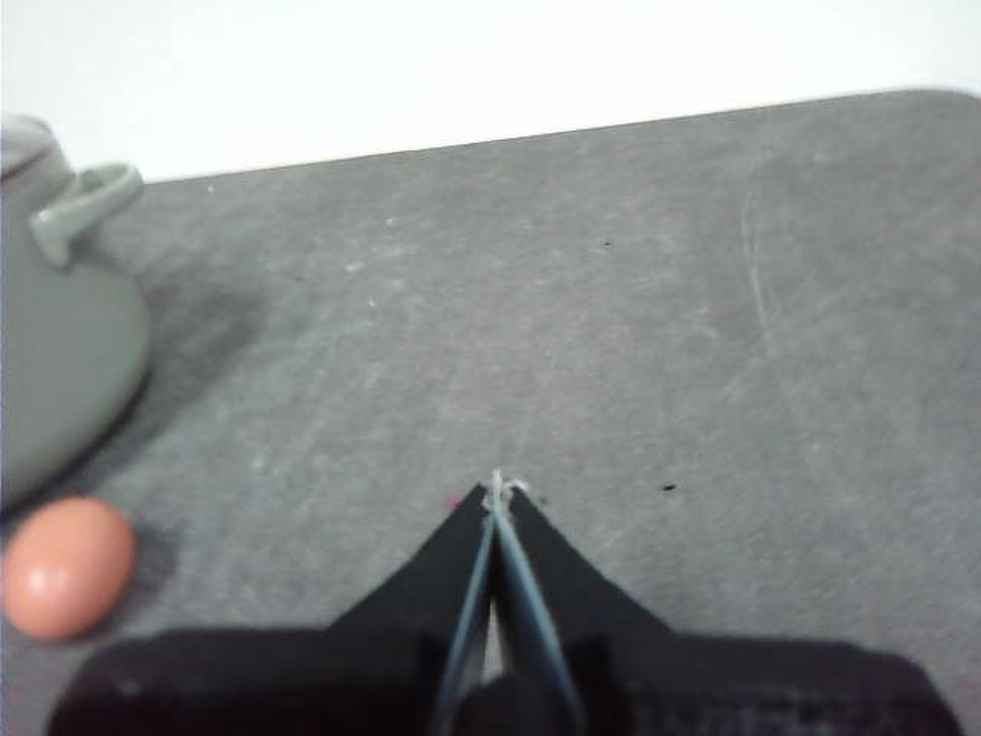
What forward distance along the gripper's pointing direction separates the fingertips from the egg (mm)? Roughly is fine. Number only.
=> 92
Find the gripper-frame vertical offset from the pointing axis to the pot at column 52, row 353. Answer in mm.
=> 34 down
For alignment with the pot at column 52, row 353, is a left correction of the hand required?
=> yep
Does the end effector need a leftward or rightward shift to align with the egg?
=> left
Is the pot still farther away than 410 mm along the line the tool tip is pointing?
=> nope
